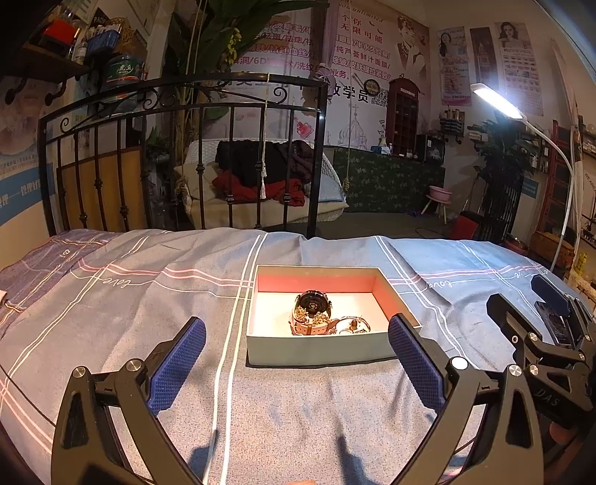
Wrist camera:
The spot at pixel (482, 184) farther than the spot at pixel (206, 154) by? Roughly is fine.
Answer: 0.6 metres.
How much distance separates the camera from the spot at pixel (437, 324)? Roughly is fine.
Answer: 0.3 metres.
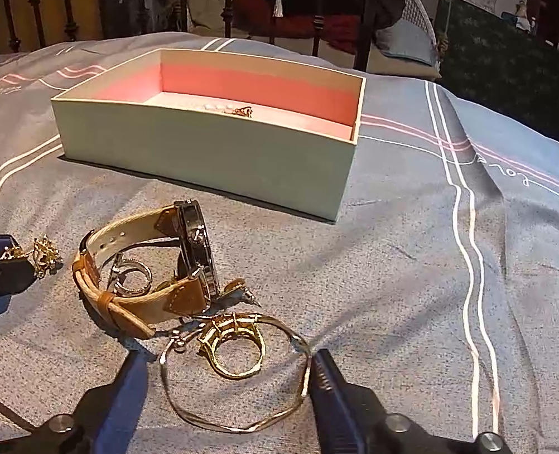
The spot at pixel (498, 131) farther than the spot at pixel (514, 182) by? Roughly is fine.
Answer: 0.1 metres.
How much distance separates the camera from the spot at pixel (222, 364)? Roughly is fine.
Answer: 0.1 metres.
